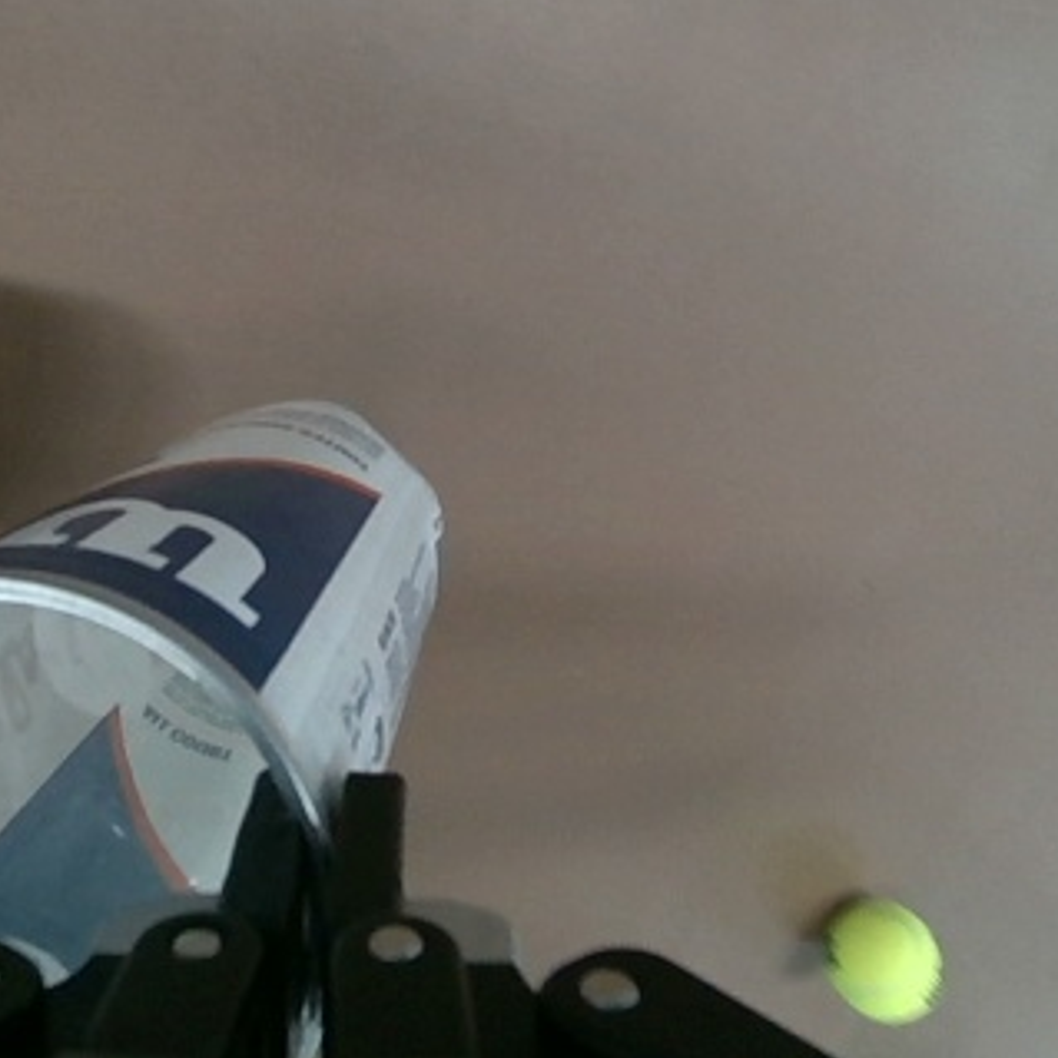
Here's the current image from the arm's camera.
(1) How do I get the can at (x=18, y=744) to the location of the ball at (x=880, y=946)? Answer in camera directions: left/right, up/down, forward/back.
Options: right 34.4 cm, up 27.2 cm, forward 57.5 cm | left 34.4 cm, down 27.2 cm, forward 57.5 cm | right 34.4 cm, down 27.2 cm, forward 57.5 cm | left 34.4 cm, up 27.2 cm, forward 57.5 cm
Solution: right 34.4 cm, down 27.2 cm, forward 57.5 cm
(2) Is the gripper opening of 3 cm wide enough to fit around the ball?
Options: Yes | No
Solution: No
